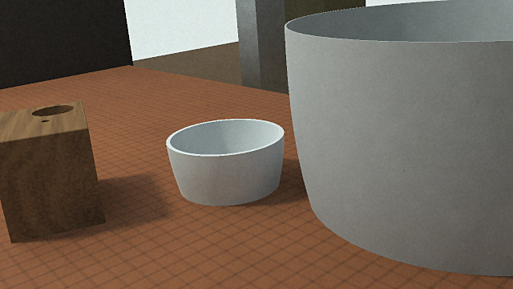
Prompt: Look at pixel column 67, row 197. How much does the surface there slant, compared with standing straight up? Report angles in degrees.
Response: Around 0 degrees

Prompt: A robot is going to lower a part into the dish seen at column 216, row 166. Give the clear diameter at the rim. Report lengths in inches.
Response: Around 3.1 in

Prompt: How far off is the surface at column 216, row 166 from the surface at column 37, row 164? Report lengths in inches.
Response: Around 4.2 in

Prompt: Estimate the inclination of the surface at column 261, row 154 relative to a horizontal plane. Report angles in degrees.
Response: Around 87 degrees

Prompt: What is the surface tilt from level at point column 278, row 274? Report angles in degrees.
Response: Around 0 degrees

